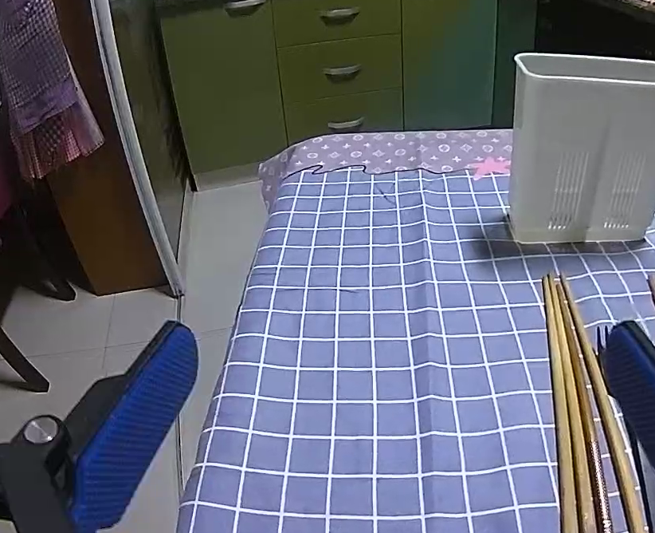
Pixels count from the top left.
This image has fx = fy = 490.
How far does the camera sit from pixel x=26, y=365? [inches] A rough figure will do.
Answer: 45
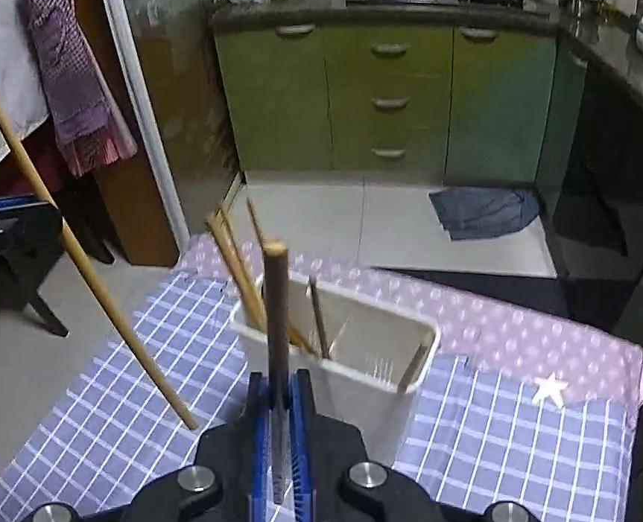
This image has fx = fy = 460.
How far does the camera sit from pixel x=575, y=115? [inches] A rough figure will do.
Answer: 51
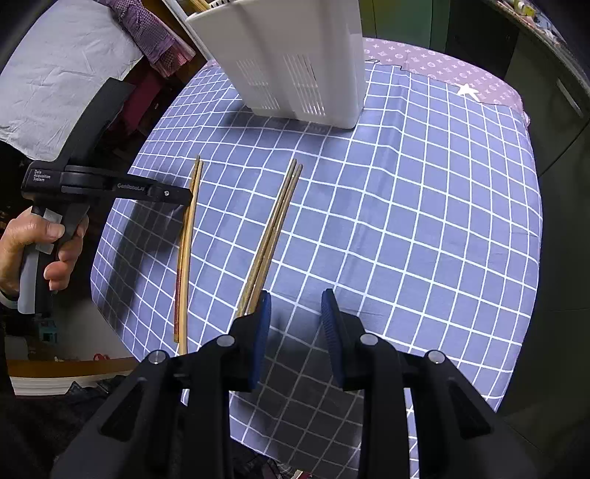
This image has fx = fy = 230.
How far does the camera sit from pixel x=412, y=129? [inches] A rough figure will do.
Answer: 8
